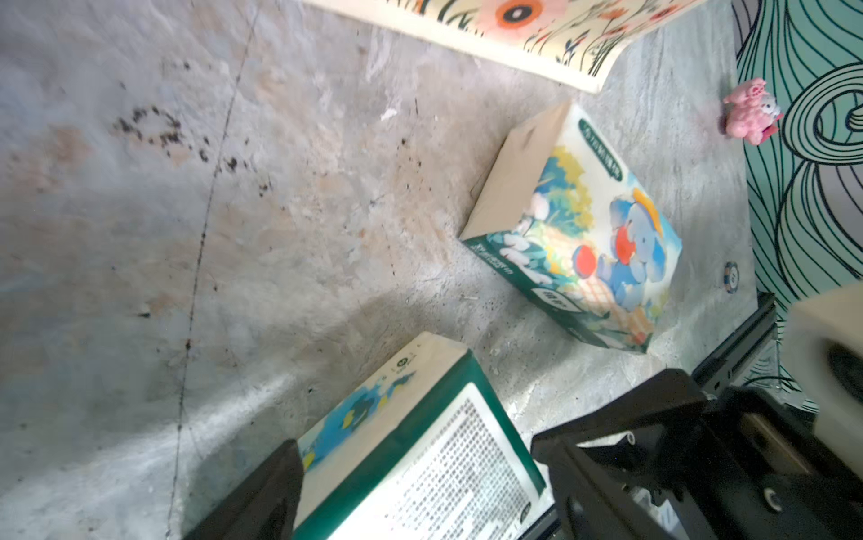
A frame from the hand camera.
In real life, the pink toy located at (749, 114) is about 72 millimetres long.
In this photo, of the dark green-and-white tissue pack located at (420, 448) and the elephant-print pack located at (575, 233), the one closer to the camera is the dark green-and-white tissue pack.
The estimated distance from the elephant-print pack located at (575, 233) to the pink toy located at (749, 114) is 399 millimetres.
